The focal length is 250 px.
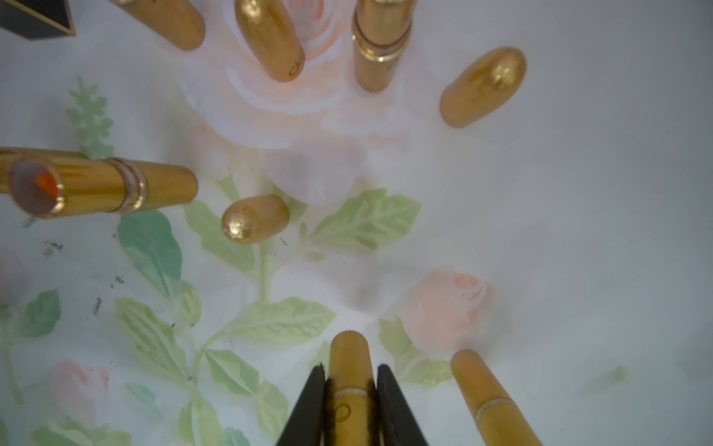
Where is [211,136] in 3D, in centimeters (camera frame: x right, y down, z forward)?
(-6.8, -4.4, 12.2)

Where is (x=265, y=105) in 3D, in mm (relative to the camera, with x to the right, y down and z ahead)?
(-40, -57, 119)

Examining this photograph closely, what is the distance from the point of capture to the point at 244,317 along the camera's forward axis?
0.140 metres

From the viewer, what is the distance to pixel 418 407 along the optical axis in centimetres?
14.9

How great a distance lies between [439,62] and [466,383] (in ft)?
0.471

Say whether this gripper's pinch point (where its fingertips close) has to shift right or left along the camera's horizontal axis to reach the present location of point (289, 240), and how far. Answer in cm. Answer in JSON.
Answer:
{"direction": "left", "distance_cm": 3.2}

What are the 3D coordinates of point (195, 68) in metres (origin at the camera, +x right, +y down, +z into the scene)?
(-0.072, -0.072, 0.117)

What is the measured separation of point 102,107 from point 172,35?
0.054 meters

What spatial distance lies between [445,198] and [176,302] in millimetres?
155

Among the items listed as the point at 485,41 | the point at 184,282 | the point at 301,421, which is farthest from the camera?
the point at 184,282

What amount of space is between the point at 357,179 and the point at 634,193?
0.135 m

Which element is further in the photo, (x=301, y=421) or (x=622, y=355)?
(x=622, y=355)

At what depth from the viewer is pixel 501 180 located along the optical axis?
0.402ft

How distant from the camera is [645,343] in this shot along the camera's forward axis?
0.449 ft

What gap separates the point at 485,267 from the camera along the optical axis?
0.131 metres

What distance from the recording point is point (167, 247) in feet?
0.439

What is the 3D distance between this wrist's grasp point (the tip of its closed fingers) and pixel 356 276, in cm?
4.8

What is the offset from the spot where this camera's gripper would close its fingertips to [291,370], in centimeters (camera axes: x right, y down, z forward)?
(-3.5, 2.4, 5.1)

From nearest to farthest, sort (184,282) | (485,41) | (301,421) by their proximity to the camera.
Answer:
1. (301,421)
2. (485,41)
3. (184,282)

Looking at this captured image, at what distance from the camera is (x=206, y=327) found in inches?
5.61

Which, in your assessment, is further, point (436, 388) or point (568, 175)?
point (436, 388)

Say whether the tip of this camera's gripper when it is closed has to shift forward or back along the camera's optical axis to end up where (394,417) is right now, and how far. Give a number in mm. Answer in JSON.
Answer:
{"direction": "back", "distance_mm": 28}

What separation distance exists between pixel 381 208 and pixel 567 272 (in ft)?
0.338

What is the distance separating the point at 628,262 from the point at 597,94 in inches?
3.16

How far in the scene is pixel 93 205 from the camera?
0.079 meters

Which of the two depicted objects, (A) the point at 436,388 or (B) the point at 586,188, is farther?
(A) the point at 436,388

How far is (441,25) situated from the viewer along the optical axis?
0.110m
